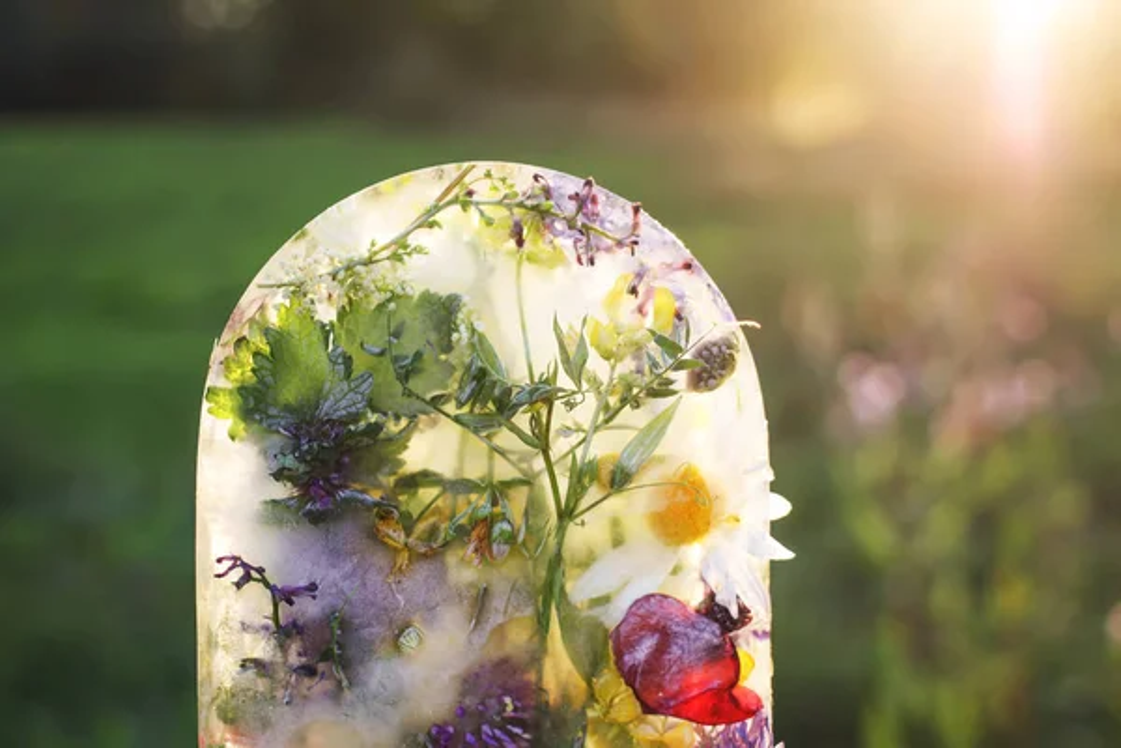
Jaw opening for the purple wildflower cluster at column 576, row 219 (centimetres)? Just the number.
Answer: 1.6
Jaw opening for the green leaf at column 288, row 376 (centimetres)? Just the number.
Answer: 2.9
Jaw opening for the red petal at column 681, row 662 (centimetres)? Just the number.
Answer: 2.0
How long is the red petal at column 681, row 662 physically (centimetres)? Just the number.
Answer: 3.0
